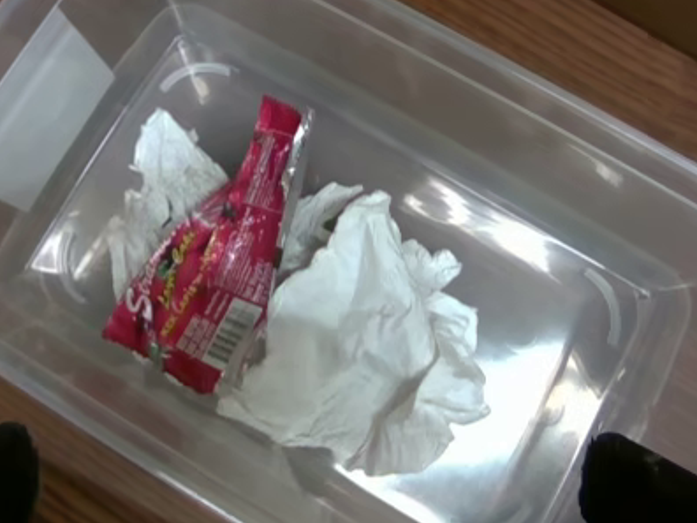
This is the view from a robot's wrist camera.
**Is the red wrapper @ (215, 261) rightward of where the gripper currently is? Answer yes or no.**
No.

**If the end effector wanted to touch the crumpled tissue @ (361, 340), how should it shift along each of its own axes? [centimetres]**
2.4 to the right, 8.1 down, 15.0 forward

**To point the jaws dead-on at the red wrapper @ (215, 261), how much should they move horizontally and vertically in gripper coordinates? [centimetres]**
4.4 to the left, 4.9 down

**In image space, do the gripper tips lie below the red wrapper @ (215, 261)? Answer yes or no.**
Yes.

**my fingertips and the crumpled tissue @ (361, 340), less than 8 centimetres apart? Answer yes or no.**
No.

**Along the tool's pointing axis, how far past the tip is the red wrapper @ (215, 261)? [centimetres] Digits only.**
16.7

